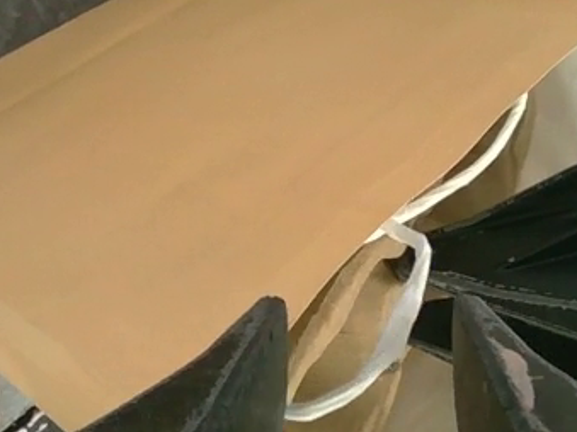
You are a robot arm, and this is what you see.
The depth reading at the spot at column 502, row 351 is 10.5 cm.
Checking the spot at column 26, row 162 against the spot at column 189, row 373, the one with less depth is the spot at column 189, row 373.
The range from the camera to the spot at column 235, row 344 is 11.4 cm.
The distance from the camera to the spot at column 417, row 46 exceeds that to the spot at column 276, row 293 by 8.2 cm.
